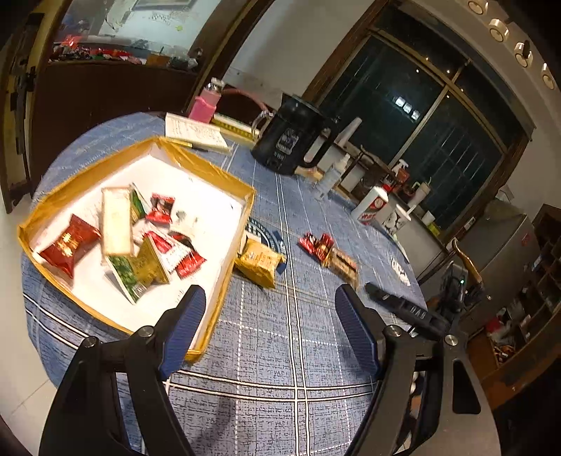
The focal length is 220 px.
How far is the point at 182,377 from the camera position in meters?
0.154

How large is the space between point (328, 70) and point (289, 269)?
1789mm

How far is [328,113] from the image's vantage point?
5.418ft

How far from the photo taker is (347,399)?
0.703ft

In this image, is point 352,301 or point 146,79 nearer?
point 352,301

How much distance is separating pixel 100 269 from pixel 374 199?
2.507ft

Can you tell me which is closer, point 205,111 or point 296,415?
point 296,415

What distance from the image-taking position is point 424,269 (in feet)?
5.393

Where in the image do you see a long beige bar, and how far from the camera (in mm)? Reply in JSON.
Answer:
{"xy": [116, 221], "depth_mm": 198}

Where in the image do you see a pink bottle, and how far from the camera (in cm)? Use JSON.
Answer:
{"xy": [205, 105], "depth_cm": 62.0}

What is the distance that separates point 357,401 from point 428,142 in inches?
77.38

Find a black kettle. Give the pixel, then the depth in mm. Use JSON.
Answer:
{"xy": [289, 140], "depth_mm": 590}

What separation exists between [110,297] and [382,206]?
2.592 feet

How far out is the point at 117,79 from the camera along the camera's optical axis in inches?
30.78

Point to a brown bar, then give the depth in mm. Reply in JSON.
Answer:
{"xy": [344, 263], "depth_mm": 433}

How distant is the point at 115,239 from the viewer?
0.192 meters

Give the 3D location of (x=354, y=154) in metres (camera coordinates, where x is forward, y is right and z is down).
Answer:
(1.624, 0.703, -0.629)

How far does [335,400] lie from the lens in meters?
0.207

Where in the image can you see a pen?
(180, 142)

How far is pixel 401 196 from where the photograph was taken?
5.209ft

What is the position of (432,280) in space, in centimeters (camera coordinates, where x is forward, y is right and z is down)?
(100.5, 97.3, 29.9)

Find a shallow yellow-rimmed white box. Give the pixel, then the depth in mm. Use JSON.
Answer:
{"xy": [214, 174], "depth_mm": 386}

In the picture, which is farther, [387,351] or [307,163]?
[307,163]
